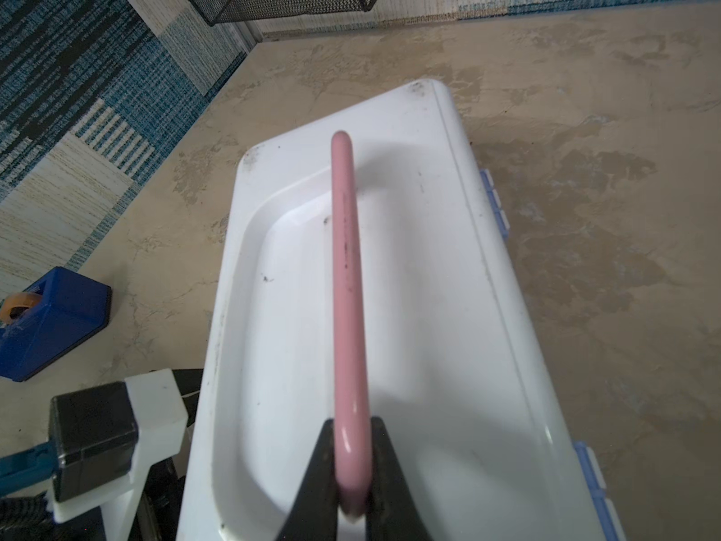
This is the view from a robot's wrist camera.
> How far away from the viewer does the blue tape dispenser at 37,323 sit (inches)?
It's 13.3 in away.
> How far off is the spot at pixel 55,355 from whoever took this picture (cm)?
I'd estimate 37.8 cm.
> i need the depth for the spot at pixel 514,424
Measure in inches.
I'd say 3.5 in.
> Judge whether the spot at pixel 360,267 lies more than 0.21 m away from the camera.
No
